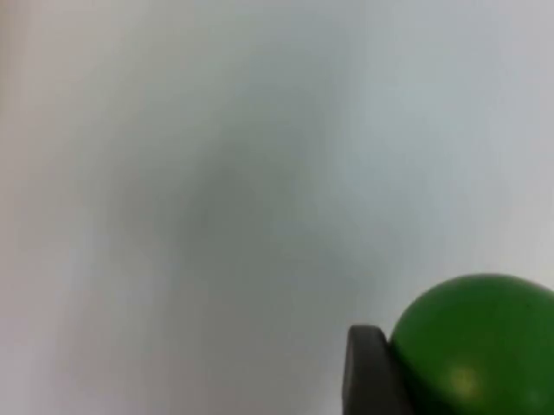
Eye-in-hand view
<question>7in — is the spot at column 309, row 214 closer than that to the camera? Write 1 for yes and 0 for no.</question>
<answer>0</answer>
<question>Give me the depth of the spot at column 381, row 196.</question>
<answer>around 11.2in</answer>
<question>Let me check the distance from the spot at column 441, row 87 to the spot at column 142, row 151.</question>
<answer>around 6.7in</answer>
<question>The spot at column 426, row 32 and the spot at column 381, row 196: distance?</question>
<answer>around 4.1in</answer>
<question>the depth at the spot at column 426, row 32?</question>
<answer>around 12.2in</answer>
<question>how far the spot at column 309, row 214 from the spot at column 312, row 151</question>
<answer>around 1.4in</answer>
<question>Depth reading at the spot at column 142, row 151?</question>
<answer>around 11.0in</answer>
